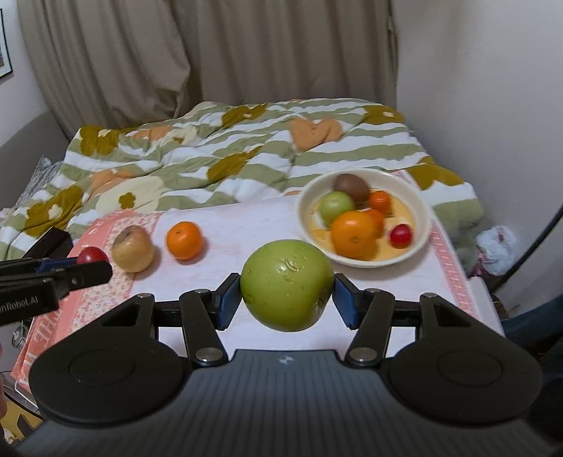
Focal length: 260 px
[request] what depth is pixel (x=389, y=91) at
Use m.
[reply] Approx. 1.256 meters
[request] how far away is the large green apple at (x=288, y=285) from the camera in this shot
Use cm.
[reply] Approx. 11.8 centimeters
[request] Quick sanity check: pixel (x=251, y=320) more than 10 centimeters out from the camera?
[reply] Yep
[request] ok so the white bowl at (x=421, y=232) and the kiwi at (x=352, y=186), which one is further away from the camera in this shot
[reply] The kiwi
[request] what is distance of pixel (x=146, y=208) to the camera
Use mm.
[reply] Approx. 775 millimeters
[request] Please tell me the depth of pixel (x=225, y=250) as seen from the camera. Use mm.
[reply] Approx. 378 millimeters
